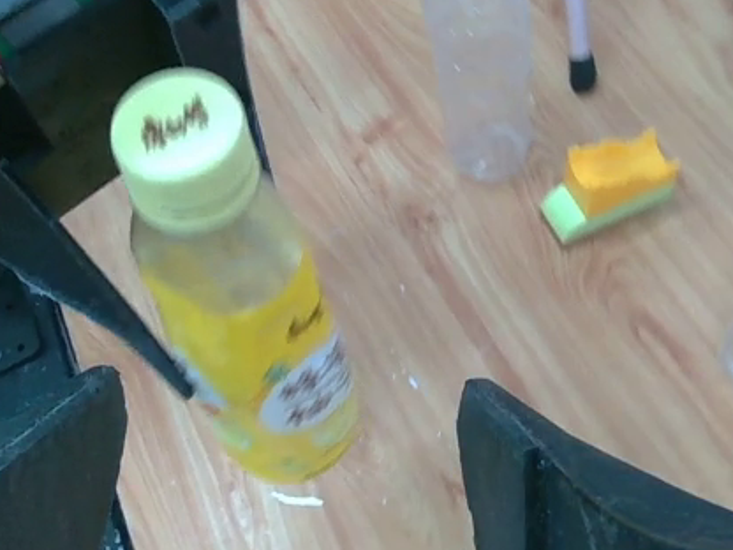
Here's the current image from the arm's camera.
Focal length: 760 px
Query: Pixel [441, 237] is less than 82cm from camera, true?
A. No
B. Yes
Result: B.
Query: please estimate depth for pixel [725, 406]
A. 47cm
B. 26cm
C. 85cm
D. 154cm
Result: A.
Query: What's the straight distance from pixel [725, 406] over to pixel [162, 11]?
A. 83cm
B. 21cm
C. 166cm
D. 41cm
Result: D.
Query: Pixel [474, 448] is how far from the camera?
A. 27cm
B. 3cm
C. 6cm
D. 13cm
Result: D.
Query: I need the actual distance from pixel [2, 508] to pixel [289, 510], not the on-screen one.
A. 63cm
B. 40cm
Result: B.
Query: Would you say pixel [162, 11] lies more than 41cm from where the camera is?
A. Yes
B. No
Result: B.
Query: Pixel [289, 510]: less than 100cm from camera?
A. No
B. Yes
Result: B.
